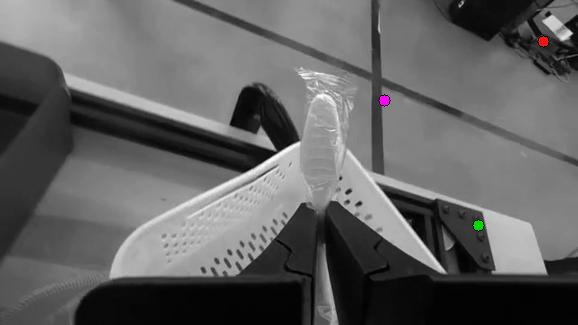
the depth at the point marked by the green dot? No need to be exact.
Approximately 1 ft
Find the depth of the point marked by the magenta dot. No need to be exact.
Approximately 6 ft
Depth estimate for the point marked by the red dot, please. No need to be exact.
Approximately 11 ft
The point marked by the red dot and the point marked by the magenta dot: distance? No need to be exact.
Approximately 9 ft
